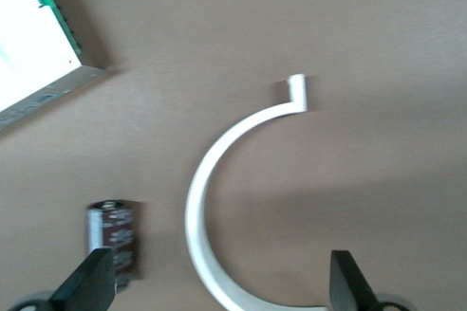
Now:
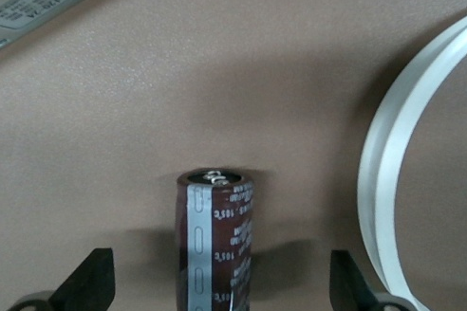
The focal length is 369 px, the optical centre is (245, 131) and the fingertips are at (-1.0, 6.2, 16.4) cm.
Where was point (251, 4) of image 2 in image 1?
[134, 108]
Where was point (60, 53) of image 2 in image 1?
[30, 134]
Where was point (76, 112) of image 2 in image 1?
[38, 167]
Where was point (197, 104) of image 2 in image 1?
[105, 164]
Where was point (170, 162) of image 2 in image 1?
[91, 196]
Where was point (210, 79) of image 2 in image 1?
[112, 150]
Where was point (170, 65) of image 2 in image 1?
[90, 142]
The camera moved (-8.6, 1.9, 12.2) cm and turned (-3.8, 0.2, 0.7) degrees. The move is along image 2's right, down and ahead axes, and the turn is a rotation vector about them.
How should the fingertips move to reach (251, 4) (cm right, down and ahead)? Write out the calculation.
In image 1: (134, 108)
Lens distortion: small
Corrected for the turn = (134, 108) rotated by (3.8, -0.2, -0.7) degrees = (131, 85)
Parallax in x = 131 - 251 = -120 px
Pixels from centre = 131 - 245 = -114 px
Depth = (focal length × move right - pixels from centre × move ahead) / parallax = (369 × (-8.6) - (-114) × 12.2) / (-120) = (-3173.4 - (-1390.8)) / (-120) = -1782.6 / (-120) = 14.9 cm
Right of the camera = (x - centre x) × depth / focal length = (251 - 245) × 14.9 / 369 = 0.2 cm
Down from the camera = (y - centre y) × depth / focal length = (4 - 131) × 14.9 / 369 = -5.1 cm
From the fingertips = (right, down, depth) - fingertips = (0.2, -5.1, 14.9) - (-1.0, 6.2, 16.4) = (1.2, -11.3, -1.5) cm
Between the fingers? no
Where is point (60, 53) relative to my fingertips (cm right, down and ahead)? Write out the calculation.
In image 1: (30, 134)
Lens distortion: small
Corrected for the turn = (30, 134) rotated by (3.8, -0.2, -0.7) degrees = (28, 112)
Parallax in y = 112 - 53 = 59 px
Pixels from centre = 112 - 131 = -19 px
Depth = (focal length × move down - pixels from centre × move ahead) / parallax = (369 × 1.9 - (-19) × 12.2) / 59 = (701.1 - (-231.8)) / 59 = 932.9 / 59 = 15.8 cm
Right of the camera = (x - centre x) × depth / focal length = (60 - 245) × 15.8 / 369 = -7.9 cm
Down from the camera = (y - centre y) × depth / focal length = (53 - 131) × 15.8 / 369 = -3.3 cm
From the fingertips = (right, down, depth) - fingertips = (-7.9, -3.3, 15.8) - (-1.0, 6.2, 16.4) = (-6.9, -9.5, -0.6) cm
Between the fingers? no
